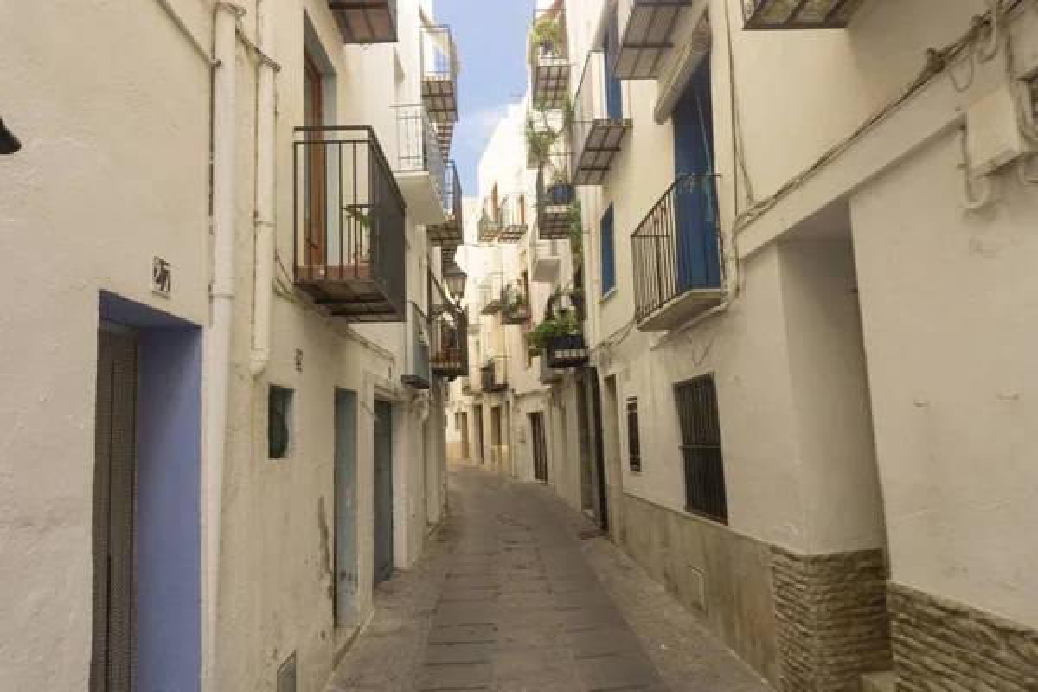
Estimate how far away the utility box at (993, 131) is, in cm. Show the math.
Edge pixels: (997, 89), (996, 170)
Real span: about 33.8 cm
Span in the image = sqrt((997 - 996)^2 + (170 - 89)^2) = 81 px
Focal length: about 700 px
Depth = focal length * real span / span in the image = 700 * 33.8 / 81 = 292.1 cm
